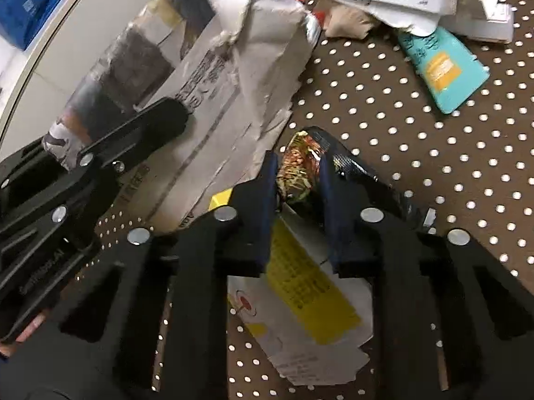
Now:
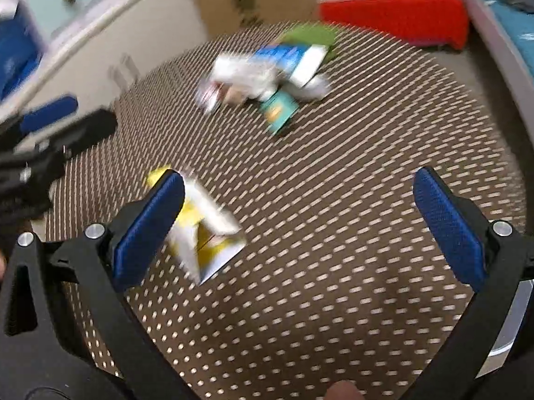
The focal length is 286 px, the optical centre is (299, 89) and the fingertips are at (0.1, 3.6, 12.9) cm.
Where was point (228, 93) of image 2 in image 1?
[333, 15]
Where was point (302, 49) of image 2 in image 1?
out of view
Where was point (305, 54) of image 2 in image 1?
out of view
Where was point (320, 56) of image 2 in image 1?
out of view
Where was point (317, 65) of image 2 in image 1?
out of view
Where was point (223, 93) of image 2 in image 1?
[322, 15]
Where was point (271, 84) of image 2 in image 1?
[440, 12]
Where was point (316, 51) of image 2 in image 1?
out of view
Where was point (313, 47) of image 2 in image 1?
out of view
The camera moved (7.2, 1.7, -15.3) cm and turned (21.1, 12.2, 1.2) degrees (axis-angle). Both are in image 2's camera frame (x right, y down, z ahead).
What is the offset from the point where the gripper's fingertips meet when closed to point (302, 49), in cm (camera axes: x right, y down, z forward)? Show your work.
Same point in image 1: out of view, so can't triangulate
Estimated depth ≈ 35.3 cm
Right of the camera ≈ 0.4 cm
Down from the camera ≈ -5.1 cm
Offset = (right, down, depth) - fingertips = (0.4, -5.1, 35.3) - (0.1, 3.6, 12.9) = (0.3, -8.7, 22.4) cm
Between the fingers? no
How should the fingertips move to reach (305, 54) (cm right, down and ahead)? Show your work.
Same point in image 1: out of view, so can't triangulate
Estimated depth ≈ 34.0 cm
Right of the camera = (x - centre x) * depth / focal length = (305 - 299) * 34.0 / 286 = 0.7 cm
Down from the camera = (y - centre y) * depth / focal length = (54 - 89) * 34.0 / 286 = -4.2 cm
Offset = (right, down, depth) - fingertips = (0.7, -4.2, 34.0) - (0.1, 3.6, 12.9) = (0.6, -7.8, 21.1) cm
Between the fingers? no
